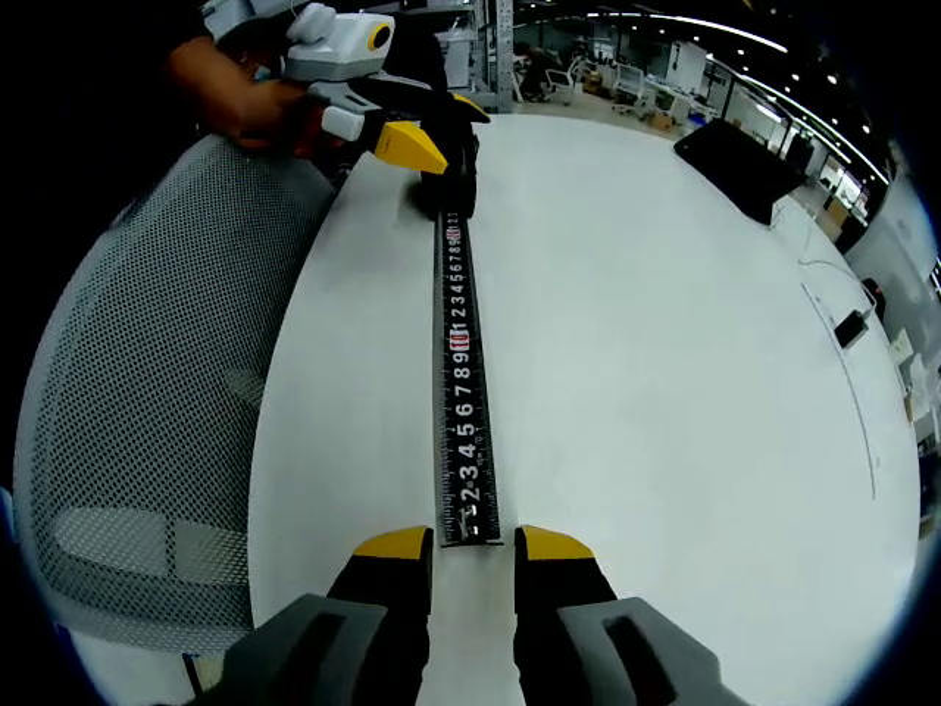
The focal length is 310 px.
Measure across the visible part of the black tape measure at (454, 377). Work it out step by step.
True size ≈ 2.4 cm
Endpoints: (437, 379), (484, 375)
Size in the image = √((484 − 437)² + (379 − 375)²) = 47 px
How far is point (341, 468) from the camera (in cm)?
14.7
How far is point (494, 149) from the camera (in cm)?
31.2
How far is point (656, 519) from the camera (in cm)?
12.9
